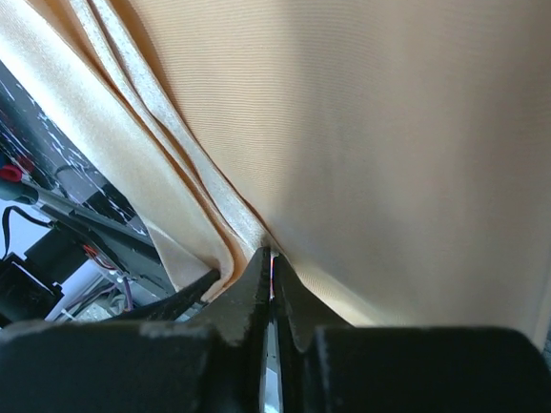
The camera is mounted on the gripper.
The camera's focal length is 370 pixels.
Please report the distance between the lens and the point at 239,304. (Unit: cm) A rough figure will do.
9 cm
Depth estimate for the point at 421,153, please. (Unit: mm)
73 mm
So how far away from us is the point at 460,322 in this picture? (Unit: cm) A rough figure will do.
10 cm
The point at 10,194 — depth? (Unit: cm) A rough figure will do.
47 cm
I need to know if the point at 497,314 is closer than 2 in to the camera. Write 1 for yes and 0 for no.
0
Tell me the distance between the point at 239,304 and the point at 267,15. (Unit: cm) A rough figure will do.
6 cm
